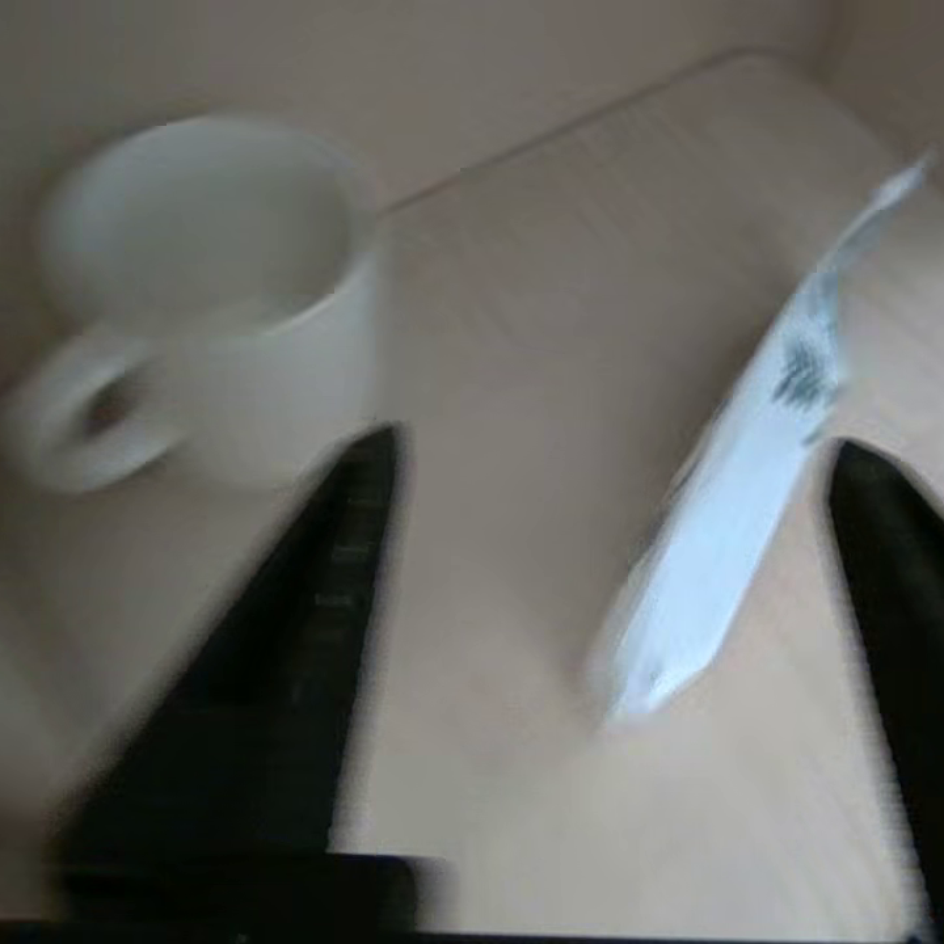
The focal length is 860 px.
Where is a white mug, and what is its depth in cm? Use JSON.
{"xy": [209, 227], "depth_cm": 28.2}
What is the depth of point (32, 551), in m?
0.283
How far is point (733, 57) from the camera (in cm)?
46.9
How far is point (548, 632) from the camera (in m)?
0.310
